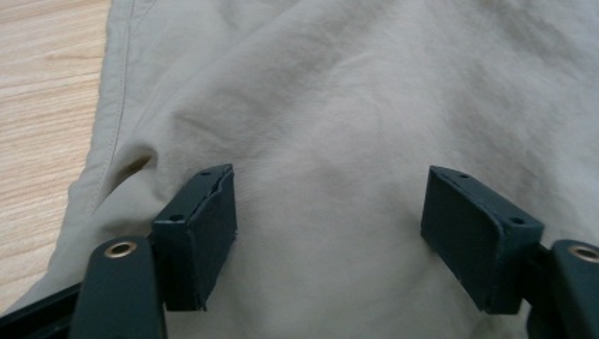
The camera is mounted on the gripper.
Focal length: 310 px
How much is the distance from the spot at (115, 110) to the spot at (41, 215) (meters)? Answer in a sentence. The distance separating the spot at (115, 110) and the spot at (41, 215) is roughly 0.049 metres.
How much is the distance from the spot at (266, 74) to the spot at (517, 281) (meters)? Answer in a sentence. The distance separating the spot at (266, 74) and the spot at (517, 281) is roughly 0.102 metres.
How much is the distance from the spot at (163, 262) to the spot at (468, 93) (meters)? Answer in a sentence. The distance separating the spot at (163, 262) and the spot at (468, 93) is roughly 0.125 metres.
